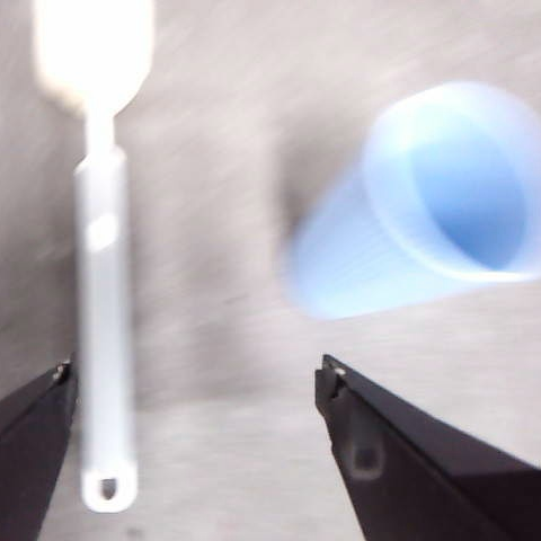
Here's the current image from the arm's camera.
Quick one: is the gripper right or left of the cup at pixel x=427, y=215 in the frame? left
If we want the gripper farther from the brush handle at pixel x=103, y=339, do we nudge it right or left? right
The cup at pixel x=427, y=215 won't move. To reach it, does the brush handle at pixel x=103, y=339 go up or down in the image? up
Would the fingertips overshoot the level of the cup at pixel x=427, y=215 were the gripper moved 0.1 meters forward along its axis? No
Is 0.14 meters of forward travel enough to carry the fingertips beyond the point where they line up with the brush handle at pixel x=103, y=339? Yes
